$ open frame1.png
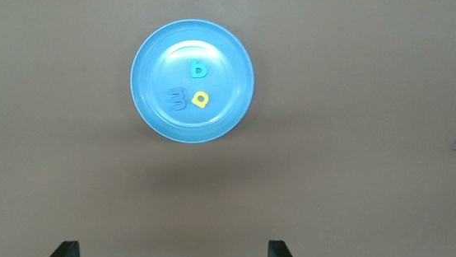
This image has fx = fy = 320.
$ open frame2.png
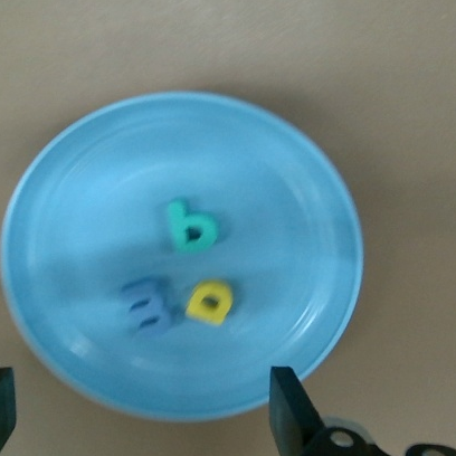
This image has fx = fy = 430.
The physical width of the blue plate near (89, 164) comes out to 19.5 cm.
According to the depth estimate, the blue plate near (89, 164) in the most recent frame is 23.4 cm from the camera.
